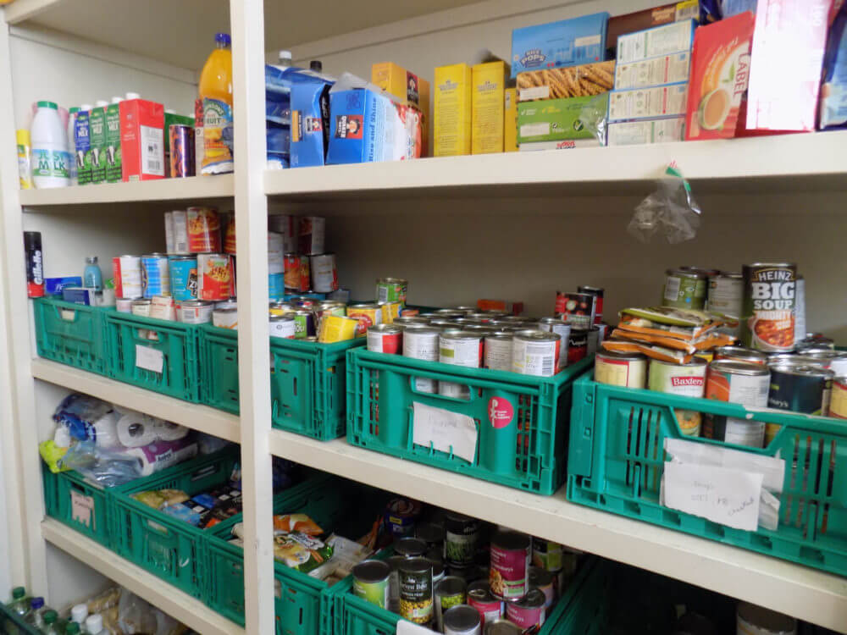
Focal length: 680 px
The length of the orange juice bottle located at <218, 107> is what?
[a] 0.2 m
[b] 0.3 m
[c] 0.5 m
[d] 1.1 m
b

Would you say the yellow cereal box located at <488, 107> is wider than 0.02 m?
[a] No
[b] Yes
b

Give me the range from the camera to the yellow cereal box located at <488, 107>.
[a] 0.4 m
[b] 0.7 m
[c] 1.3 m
c

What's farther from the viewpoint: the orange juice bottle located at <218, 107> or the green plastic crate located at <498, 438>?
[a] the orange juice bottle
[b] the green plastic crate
a

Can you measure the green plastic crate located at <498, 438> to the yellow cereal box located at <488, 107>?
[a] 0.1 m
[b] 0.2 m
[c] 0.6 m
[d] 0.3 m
c

